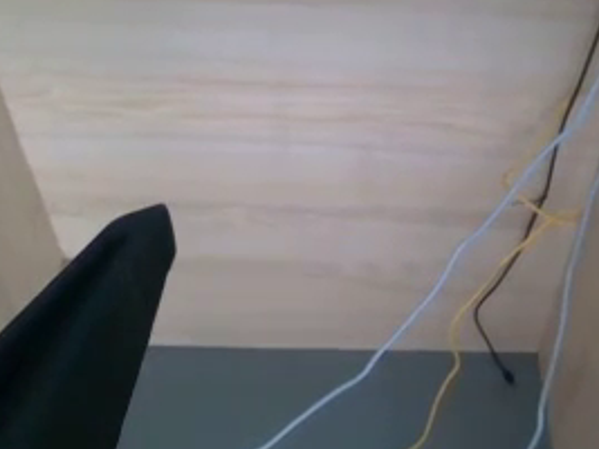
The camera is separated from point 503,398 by 121 cm.
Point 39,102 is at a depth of 102 cm.
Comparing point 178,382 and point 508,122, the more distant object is point 178,382.
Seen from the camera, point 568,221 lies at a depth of 105 cm.
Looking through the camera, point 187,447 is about 121 cm away.
